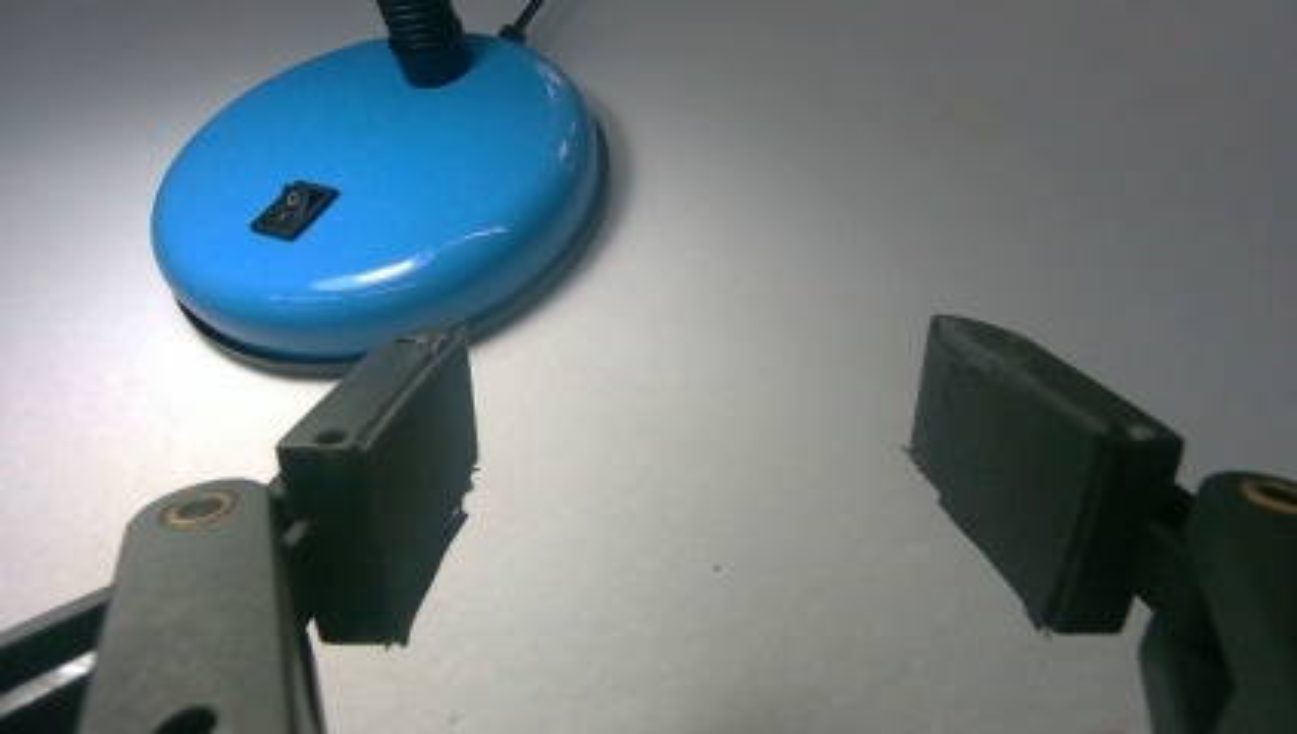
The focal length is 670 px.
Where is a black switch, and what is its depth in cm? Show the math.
Pixel: (295, 209)
Edges: (271, 233), (320, 183)
Apparent size = √((320 - 271)² + (233 - 183)²) = 70 px
Physical size ≈ 2.0 cm
Distance = focal length · physical size / apparent size = 670 · 2.0 / 70 = 19.1 cm
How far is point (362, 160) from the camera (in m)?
0.197
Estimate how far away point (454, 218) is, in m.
0.181
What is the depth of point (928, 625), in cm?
13.1
